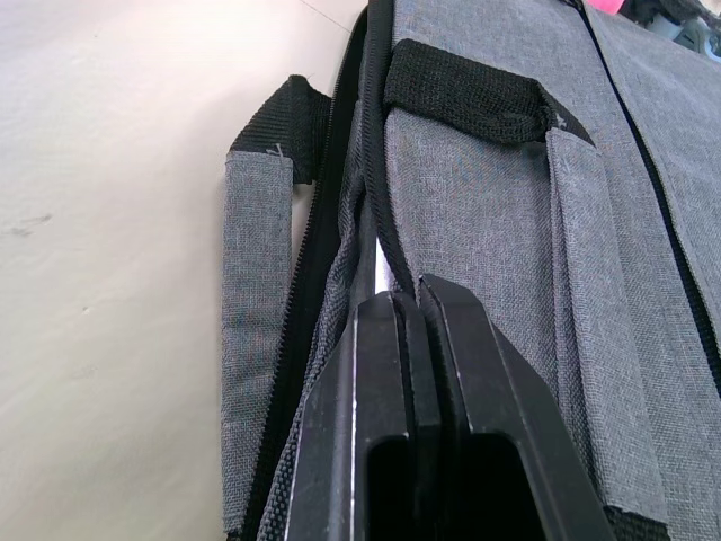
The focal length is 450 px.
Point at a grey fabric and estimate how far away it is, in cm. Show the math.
Pixel: (259, 179)
Edges: (251, 479), (259, 153)
Span in pixels = √((259 - 251)² + (479 - 153)²) = 326 px
Real span ≈ 7.8 cm
Distance = focal length × real span / span in pixels = 450 × 7.8 / 326 = 10.8 cm
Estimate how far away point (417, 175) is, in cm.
11.9
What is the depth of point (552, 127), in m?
0.133
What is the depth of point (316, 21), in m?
0.194
